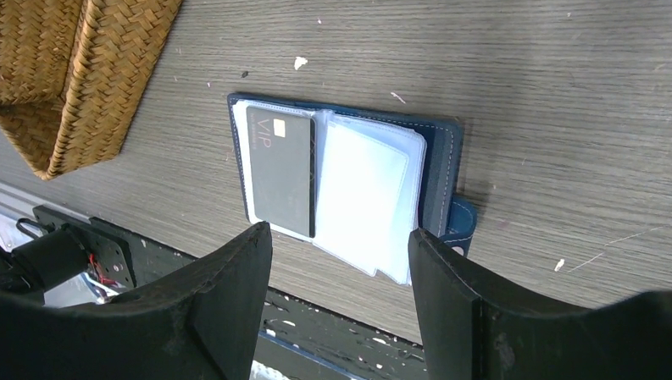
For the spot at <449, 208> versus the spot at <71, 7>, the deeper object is the spot at <71, 7>.
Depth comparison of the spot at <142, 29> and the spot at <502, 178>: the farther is the spot at <142, 29>.
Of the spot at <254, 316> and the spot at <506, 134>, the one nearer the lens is the spot at <254, 316>.
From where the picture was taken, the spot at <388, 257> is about 223 mm away.
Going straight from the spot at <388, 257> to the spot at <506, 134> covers 97 mm.
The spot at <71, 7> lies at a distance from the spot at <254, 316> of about 312 mm.
